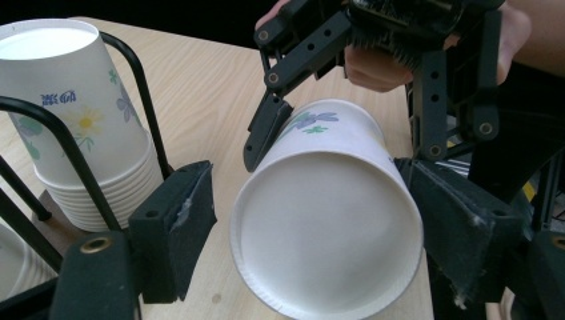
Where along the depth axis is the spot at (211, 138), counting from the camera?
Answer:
32.0 centimetres
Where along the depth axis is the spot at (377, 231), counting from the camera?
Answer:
8.2 centimetres
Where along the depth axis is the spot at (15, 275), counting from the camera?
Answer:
14.0 centimetres
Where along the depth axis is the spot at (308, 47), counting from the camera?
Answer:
14.0 centimetres
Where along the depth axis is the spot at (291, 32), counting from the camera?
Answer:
14.3 centimetres
